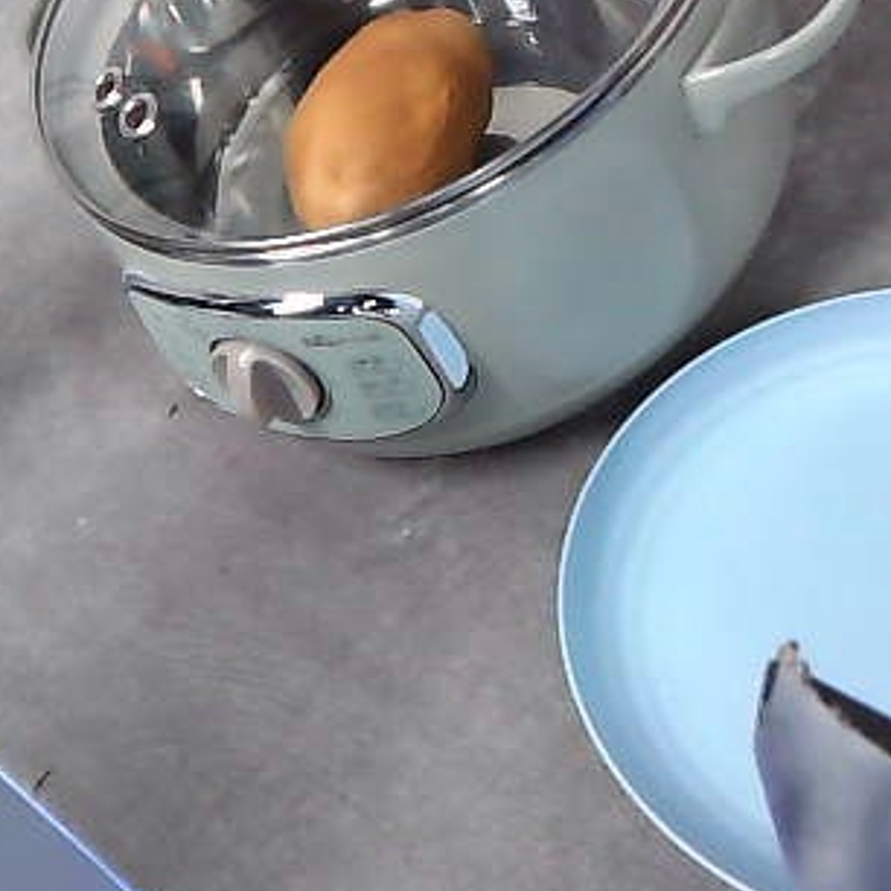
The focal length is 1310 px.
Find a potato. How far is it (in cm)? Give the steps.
Pixel: (388, 123)
Opposite edges: (287, 151), (490, 70)
Apparent span = sqrt((490 - 287)^2 + (151 - 70)^2) = 219 px
Physical span: about 7.7 cm
Distance = focal length * physical span / apparent span = 1310 * 7.7 / 219 = 46.1 cm
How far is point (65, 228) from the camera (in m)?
0.64
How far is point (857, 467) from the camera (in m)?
0.41
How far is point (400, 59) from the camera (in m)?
0.45
